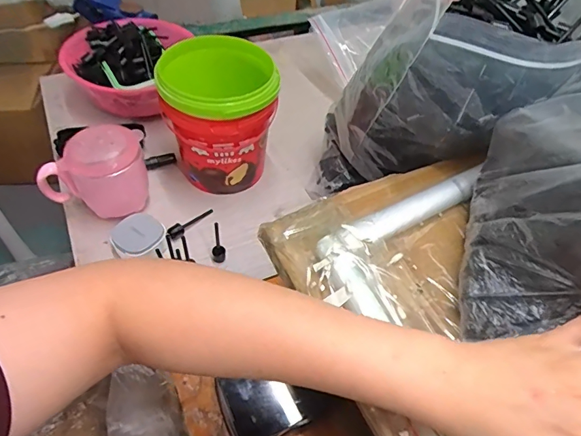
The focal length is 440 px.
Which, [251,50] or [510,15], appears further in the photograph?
[251,50]

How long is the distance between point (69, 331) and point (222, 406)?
21.4 centimetres

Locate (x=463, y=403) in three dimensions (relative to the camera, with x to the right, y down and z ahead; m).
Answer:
(0.093, 0.100, 0.234)

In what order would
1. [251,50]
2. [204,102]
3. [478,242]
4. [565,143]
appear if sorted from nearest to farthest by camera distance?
[565,143] < [478,242] < [204,102] < [251,50]

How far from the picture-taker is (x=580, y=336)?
0.255m

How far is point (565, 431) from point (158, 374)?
633 mm

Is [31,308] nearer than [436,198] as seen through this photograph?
Yes

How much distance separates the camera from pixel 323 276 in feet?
1.104

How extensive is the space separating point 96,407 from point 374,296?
2.965 ft

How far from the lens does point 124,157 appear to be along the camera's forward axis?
18.91 inches

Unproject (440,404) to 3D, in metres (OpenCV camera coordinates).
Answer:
(0.081, 0.101, 0.235)

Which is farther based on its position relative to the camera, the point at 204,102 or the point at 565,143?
the point at 204,102

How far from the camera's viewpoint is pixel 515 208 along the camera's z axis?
0.301 m

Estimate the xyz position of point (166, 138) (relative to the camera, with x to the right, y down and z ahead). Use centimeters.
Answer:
(-17.6, -11.3, 63.4)

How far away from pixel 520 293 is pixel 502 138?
0.130 meters

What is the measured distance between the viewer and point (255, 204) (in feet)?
1.885

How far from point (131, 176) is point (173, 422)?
0.384 m

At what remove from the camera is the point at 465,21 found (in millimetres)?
364

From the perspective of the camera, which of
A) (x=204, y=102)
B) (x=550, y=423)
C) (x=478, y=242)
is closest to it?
(x=550, y=423)

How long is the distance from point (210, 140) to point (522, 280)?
0.343 m

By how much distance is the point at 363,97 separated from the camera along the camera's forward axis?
1.434 feet

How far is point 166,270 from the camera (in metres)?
0.270

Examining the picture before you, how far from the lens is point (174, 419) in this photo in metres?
0.654
